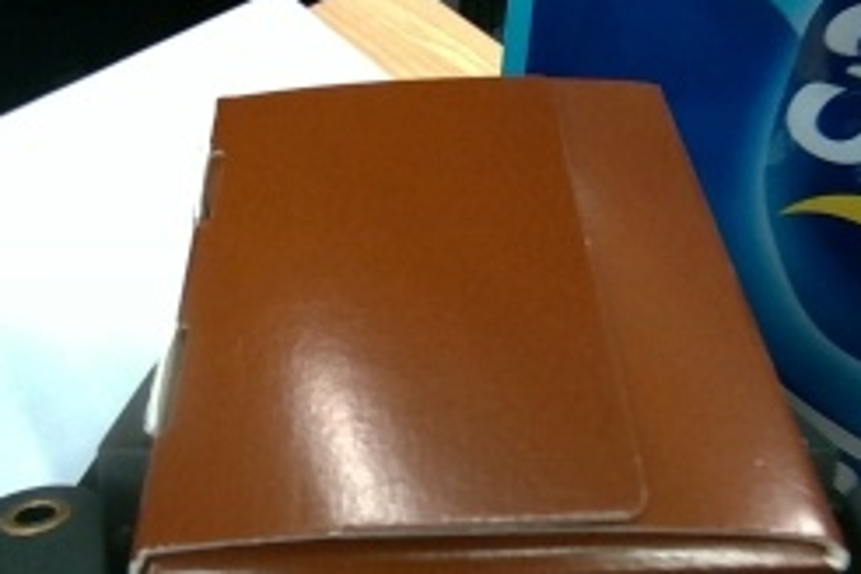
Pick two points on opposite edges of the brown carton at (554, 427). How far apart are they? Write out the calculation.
Physical span ≈ 6.2 cm
Edge pixels: (159, 427), (796, 427)
Span in pixels = 796 - 159 = 637 px
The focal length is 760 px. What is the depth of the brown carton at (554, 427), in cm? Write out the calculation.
Distance = focal length · physical span / span in pixels = 760 · 6.2 / 637 = 7.4 cm
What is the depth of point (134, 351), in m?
0.338
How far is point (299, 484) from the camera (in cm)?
7.0
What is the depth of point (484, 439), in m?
0.072
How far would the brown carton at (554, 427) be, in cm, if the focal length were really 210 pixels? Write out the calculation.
Distance = focal length · physical span / span in pixels = 210 · 6.2 / 637 = 2.0 cm
